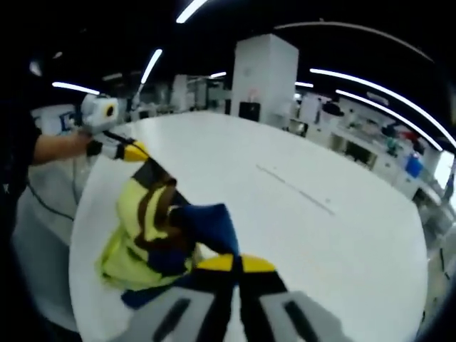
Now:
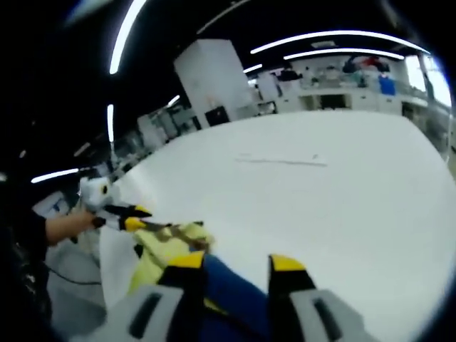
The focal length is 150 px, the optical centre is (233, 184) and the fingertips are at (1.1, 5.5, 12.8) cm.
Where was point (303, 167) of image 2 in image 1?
[312, 205]
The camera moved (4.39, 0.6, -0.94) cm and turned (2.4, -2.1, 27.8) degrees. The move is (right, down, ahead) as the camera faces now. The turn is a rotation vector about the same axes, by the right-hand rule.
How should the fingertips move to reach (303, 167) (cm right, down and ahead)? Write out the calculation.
In image 1: (312, 205)
Lens distortion: too large to triangulate
Estimated depth: about 32.2 cm
Right of the camera: about 16.4 cm
Down from the camera: about -4.0 cm
Offset = (right, down, depth) - fingertips = (16.4, -4.0, 32.2) - (1.1, 5.5, 12.8) = (15.3, -9.5, 19.4) cm
Between the fingers? no
